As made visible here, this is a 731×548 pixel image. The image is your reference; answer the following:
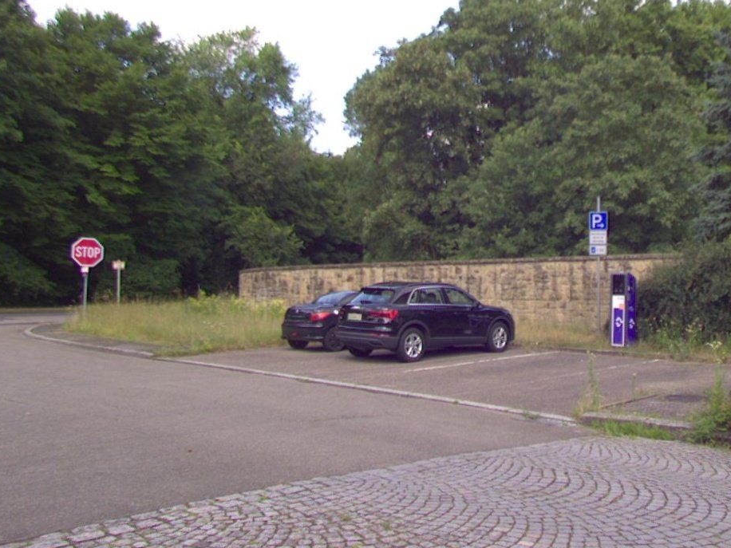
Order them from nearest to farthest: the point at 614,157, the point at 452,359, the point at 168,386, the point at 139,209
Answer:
the point at 168,386 → the point at 452,359 → the point at 614,157 → the point at 139,209

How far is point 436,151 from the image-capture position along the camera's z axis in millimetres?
46375

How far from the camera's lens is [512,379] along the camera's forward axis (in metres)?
13.5

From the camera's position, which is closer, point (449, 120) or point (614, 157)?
point (614, 157)

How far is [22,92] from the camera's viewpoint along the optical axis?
133 ft

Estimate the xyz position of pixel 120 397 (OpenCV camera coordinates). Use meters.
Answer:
(-3.18, 1.58, 11.15)

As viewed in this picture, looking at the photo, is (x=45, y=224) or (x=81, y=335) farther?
(x=45, y=224)

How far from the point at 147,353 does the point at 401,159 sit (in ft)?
98.4

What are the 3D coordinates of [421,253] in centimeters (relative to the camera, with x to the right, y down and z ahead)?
(330, -116, 4532)

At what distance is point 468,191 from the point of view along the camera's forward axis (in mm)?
42745

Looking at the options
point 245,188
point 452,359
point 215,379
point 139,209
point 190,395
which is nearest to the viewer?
point 190,395

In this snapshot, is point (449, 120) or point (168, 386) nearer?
point (168, 386)

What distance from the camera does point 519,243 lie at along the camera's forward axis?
35.0m

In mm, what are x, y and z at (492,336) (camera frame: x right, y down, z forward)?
(2879, 1365, 17704)

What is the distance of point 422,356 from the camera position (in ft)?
54.2

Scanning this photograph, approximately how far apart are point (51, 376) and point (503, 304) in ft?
44.3

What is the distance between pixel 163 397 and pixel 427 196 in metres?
36.6

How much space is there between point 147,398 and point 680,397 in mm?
7126

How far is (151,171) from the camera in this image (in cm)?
5045

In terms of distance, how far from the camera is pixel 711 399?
10.1 metres

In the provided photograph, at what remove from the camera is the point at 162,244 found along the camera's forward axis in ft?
171

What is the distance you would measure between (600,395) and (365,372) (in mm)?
4976

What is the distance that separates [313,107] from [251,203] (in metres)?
9.75
